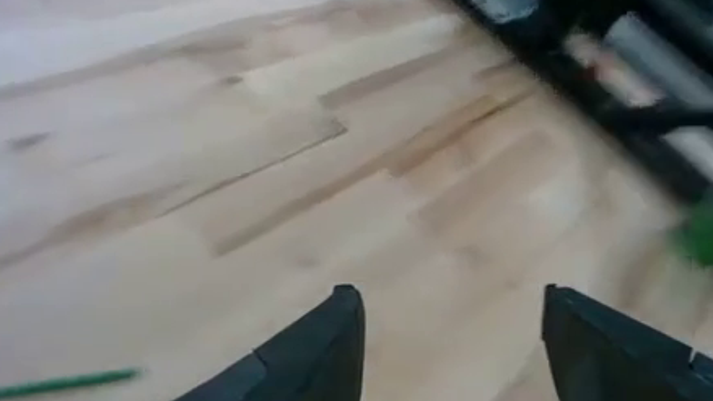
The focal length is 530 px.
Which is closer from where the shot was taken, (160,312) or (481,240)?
(160,312)

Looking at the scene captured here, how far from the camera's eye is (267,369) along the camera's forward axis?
7.0 cm

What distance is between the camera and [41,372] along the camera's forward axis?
10.40 inches

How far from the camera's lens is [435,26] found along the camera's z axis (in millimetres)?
589

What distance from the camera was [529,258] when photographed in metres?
0.418

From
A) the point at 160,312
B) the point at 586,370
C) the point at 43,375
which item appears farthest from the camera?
the point at 160,312

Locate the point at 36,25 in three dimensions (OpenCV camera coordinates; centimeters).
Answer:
(-22.5, -12.4, 39.9)

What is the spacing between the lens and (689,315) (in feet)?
1.443

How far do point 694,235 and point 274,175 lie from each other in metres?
0.404

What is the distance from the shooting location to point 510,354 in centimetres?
35.5

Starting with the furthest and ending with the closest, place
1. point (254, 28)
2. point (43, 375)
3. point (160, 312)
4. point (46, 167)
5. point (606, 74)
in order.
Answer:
point (606, 74) > point (254, 28) > point (46, 167) > point (160, 312) > point (43, 375)

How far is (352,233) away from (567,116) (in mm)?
331

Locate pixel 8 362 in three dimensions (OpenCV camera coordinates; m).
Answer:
(-0.163, 0.077, 0.263)

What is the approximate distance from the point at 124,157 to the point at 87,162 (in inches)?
0.83

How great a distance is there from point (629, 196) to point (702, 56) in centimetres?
38.9

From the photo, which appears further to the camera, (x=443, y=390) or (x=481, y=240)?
(x=481, y=240)

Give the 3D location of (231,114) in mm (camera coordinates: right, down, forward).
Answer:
(-92, -64, 407)

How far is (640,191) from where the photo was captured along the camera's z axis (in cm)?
53.3

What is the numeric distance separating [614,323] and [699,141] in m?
0.662

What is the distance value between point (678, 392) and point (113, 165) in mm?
349

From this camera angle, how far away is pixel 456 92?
52.6 centimetres

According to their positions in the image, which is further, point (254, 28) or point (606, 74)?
point (606, 74)

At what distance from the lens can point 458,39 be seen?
0.588m
